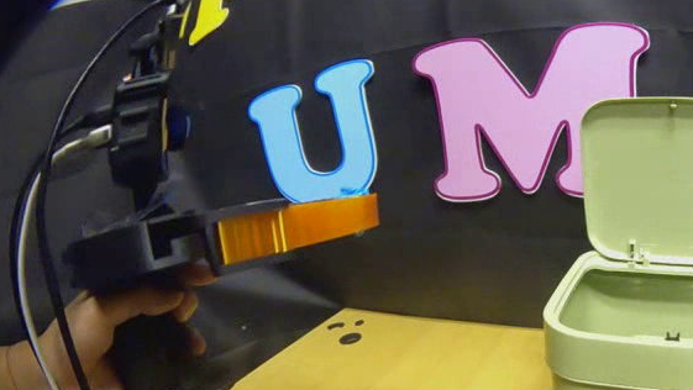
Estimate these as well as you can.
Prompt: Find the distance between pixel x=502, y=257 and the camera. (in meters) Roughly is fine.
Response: About 0.64 m.

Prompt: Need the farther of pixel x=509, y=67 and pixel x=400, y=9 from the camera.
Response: Pixel x=400, y=9.

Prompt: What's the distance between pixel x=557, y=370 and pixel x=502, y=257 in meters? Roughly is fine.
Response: About 0.44 m.

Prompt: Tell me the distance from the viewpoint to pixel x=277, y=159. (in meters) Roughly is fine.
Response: About 0.86 m.

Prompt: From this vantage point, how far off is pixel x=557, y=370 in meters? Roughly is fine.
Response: About 0.22 m.

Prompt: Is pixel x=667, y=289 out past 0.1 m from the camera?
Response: Yes.

